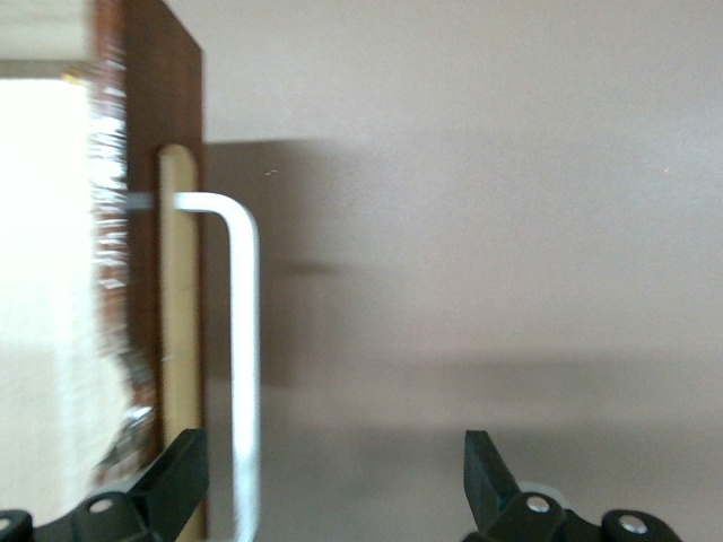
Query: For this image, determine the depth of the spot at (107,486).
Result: 159 mm
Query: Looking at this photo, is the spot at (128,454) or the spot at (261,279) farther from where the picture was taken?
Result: the spot at (261,279)
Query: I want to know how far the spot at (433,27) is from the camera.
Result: 311 mm
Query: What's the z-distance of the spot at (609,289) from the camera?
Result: 306 mm
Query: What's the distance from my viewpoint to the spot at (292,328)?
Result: 330 mm
